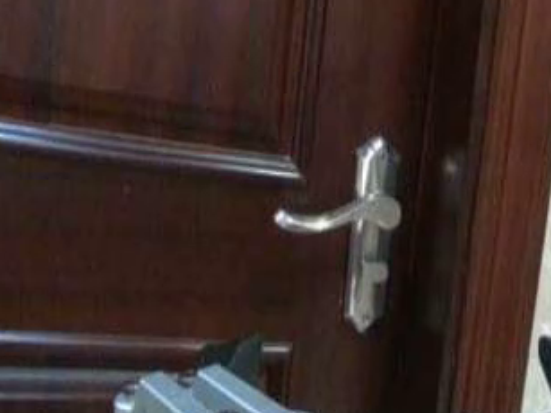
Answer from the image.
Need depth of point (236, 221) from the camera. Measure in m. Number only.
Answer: 0.566
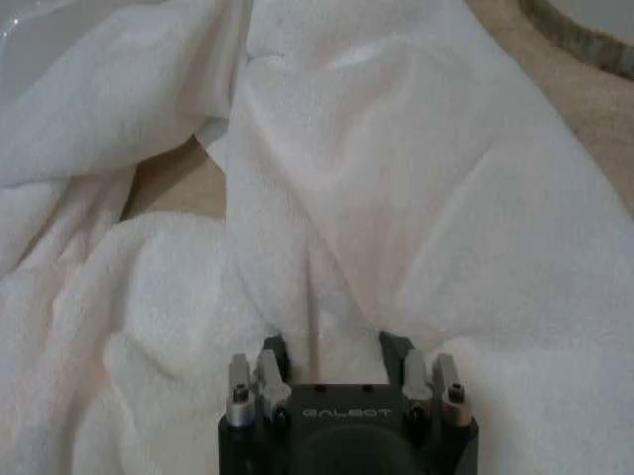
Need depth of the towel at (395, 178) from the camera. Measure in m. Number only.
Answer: 0.245
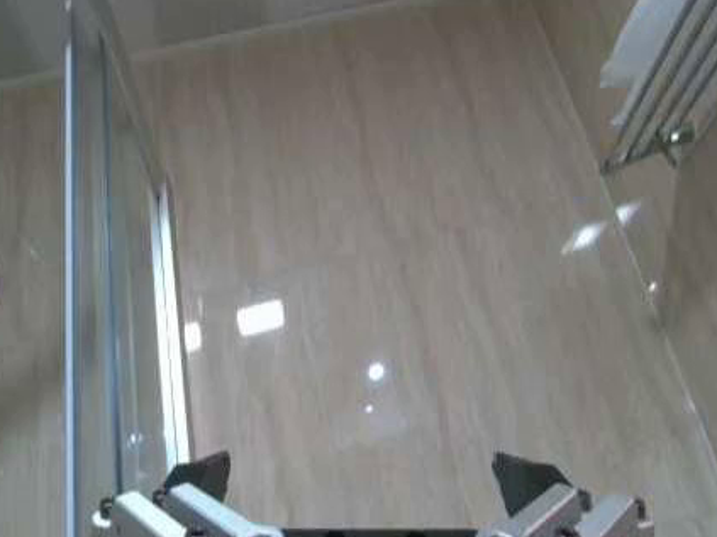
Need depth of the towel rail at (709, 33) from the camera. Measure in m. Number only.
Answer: 0.871
